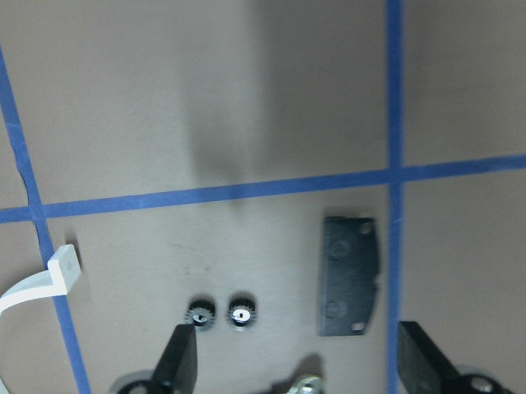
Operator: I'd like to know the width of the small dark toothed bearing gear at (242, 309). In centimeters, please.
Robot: 2.0 centimetres.
